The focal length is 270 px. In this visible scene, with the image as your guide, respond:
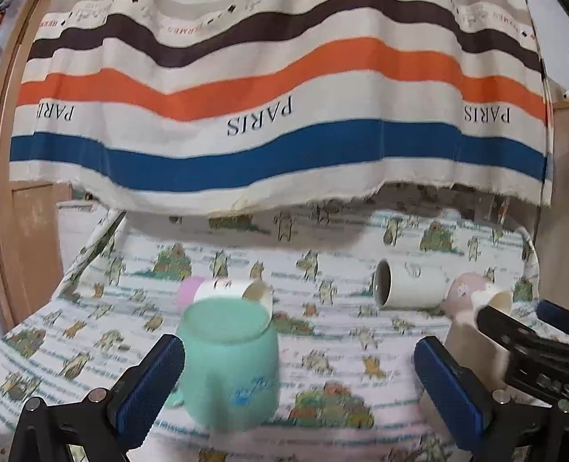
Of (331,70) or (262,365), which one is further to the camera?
(331,70)

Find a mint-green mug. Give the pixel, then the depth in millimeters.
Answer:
(229, 361), 167 millimeters

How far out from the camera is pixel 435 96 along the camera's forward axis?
0.375 metres

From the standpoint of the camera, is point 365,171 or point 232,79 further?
point 232,79

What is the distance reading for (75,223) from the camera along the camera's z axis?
48.7 cm

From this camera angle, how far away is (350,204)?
47.9 centimetres

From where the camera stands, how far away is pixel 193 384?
172mm

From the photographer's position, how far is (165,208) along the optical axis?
40.2 centimetres

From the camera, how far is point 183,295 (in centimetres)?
31.9

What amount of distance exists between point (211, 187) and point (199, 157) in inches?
2.33

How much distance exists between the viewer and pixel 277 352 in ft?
0.645

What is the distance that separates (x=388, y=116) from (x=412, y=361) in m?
0.368

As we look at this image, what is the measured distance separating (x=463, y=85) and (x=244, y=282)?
0.561 metres

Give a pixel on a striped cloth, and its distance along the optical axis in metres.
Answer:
(280, 93), 0.398 metres

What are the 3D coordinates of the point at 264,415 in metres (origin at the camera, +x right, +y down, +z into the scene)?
(-0.018, 0.151, 0.188)

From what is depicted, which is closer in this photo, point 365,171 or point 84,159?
point 365,171

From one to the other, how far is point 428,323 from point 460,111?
38.5cm

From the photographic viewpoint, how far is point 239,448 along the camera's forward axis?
0.518 feet

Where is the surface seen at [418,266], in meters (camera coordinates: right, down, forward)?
(0.222, 0.056, 0.411)

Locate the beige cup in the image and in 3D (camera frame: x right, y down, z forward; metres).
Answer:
(474, 351), at (0.137, 0.084, 0.147)
